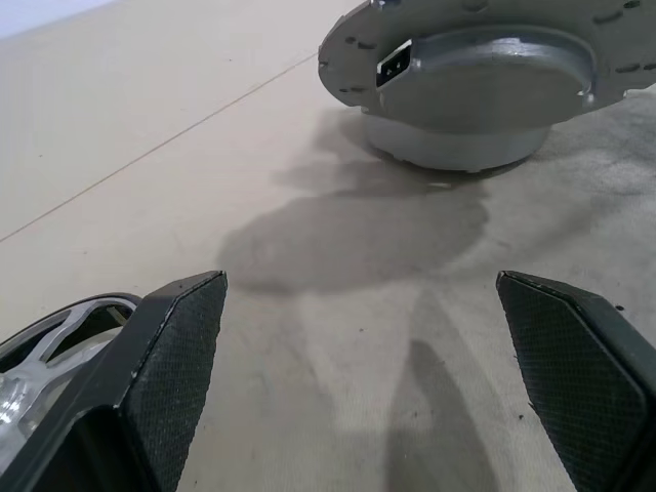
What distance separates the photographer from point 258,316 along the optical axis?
14.6 centimetres

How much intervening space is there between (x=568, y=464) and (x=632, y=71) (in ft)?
0.374

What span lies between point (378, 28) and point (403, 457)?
0.388 feet

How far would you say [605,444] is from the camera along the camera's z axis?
64 mm

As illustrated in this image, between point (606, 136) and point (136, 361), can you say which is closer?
point (136, 361)

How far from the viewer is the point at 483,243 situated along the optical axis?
156 mm

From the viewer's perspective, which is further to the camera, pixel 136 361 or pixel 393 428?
pixel 393 428

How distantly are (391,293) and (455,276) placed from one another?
0.081ft

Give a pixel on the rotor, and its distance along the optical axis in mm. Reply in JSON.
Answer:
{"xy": [51, 339], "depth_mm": 127}

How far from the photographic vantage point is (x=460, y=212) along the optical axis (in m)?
0.169

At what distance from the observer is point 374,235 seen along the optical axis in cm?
16.6

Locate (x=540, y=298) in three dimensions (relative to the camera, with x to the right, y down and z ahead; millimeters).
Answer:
(44, 11, 83)

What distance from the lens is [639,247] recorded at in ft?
0.478

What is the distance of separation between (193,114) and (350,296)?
0.180 meters

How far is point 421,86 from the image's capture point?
0.397 ft

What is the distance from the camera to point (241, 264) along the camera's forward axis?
0.163 metres

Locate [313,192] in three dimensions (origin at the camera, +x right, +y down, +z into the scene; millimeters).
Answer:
(-7, -26, 189)

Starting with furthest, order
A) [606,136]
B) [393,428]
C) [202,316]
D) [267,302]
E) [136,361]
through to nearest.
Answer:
[606,136]
[267,302]
[393,428]
[202,316]
[136,361]
